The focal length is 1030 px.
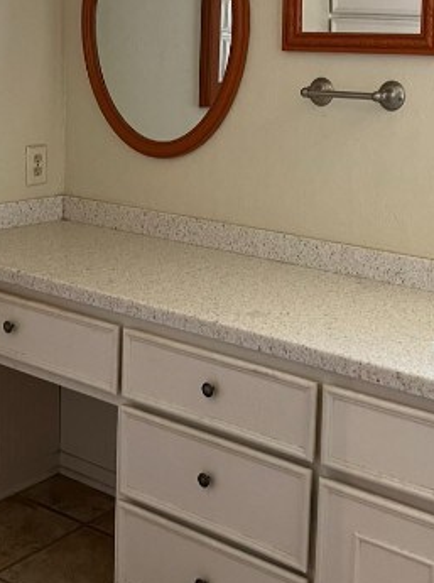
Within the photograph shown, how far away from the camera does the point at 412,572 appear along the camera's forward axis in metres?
1.92

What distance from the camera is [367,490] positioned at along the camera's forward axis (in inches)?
77.1

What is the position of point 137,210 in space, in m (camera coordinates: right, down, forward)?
(-0.22, -0.23, 2.88)

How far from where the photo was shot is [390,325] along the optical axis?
81.8 inches

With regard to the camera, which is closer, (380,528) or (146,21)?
(380,528)

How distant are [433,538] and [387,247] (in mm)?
756

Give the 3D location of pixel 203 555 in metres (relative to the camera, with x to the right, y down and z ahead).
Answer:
(-0.03, 0.54, 2.23)

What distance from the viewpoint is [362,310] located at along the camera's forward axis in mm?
2179

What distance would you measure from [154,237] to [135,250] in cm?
18

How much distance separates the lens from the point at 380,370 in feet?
6.07

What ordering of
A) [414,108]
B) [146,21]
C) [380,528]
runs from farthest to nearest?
[146,21] > [414,108] > [380,528]

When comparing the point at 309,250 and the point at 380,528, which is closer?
the point at 380,528

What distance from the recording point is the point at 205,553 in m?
2.23

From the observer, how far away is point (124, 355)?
2266 mm

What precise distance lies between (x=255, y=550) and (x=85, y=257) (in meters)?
0.84

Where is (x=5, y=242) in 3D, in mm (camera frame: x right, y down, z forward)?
(-557, -130, 2732)

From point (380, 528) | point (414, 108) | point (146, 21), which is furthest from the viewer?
point (146, 21)

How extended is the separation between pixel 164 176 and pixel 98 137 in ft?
0.88

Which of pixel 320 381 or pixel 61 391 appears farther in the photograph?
pixel 61 391

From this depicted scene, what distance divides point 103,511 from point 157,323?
3.44ft

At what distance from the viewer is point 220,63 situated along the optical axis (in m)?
2.62

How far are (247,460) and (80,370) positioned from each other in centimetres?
47

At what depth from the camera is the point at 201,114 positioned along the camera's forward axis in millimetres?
2685
